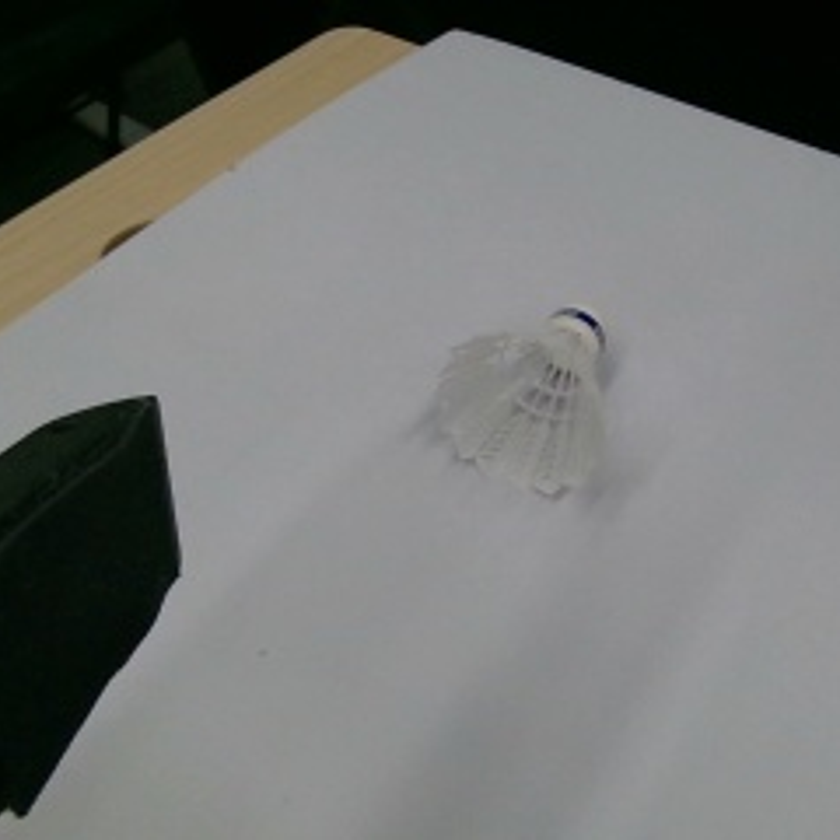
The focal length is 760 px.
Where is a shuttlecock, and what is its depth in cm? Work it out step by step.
Position in the image: (533, 397)
Endpoints: (435, 404), (600, 404)
Span in pixels = 600 − 435 = 165 px
Actual span ≈ 6.5 cm
Distance = focal length × actual span / span in pixels = 760 × 6.5 / 165 = 29.9 cm
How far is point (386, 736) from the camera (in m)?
0.229
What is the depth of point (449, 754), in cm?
22.6
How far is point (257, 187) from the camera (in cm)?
39.0
